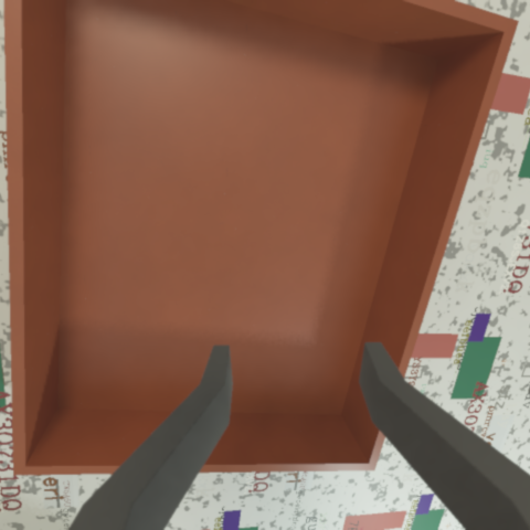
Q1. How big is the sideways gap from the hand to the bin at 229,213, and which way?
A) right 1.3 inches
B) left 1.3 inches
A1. B

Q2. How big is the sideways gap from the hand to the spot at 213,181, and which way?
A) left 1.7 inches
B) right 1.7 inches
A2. A

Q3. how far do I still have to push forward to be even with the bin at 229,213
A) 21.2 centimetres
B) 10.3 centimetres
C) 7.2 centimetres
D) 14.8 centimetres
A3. D

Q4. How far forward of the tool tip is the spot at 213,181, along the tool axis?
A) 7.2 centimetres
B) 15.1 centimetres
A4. B

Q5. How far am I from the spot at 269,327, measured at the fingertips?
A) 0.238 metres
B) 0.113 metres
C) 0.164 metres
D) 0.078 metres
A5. C

